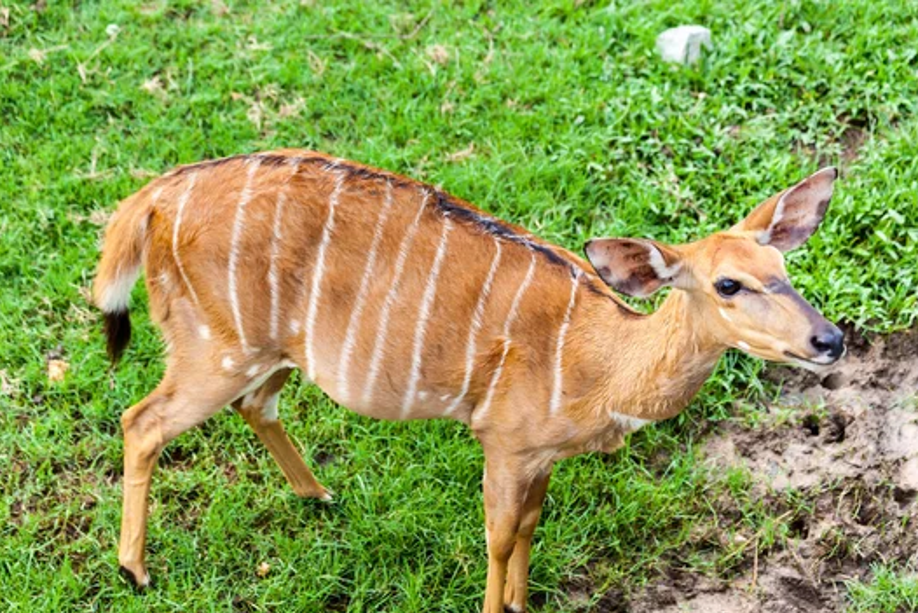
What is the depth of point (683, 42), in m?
4.609
